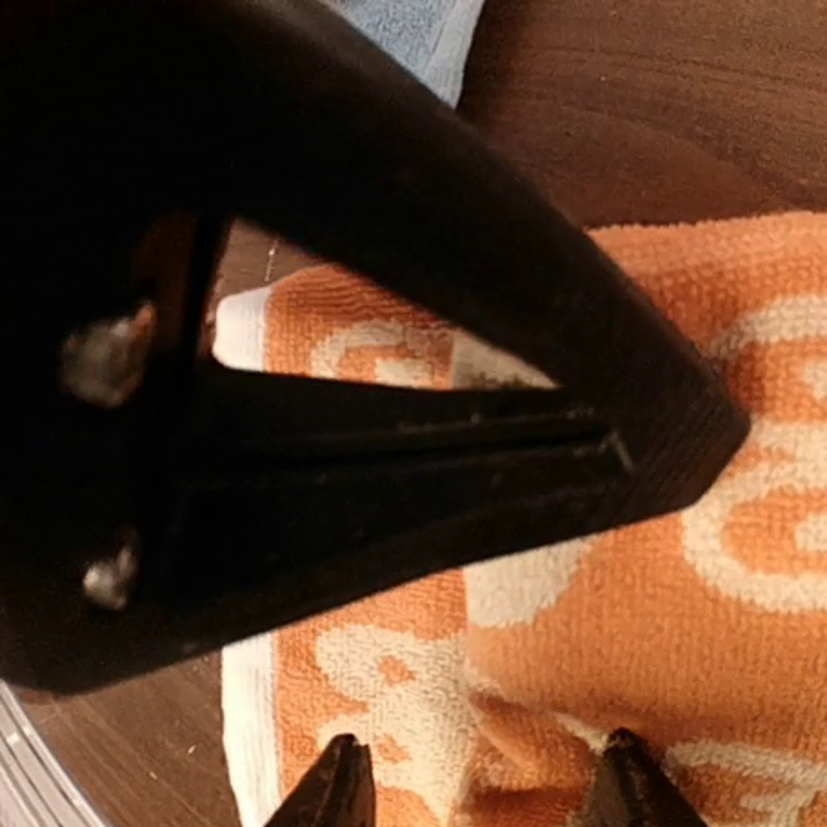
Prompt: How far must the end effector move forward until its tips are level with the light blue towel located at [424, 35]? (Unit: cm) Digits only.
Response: 10.3

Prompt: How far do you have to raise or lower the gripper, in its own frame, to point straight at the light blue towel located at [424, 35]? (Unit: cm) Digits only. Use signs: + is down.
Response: -12.6

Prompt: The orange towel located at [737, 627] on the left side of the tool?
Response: No

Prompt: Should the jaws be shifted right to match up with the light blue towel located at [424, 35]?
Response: No

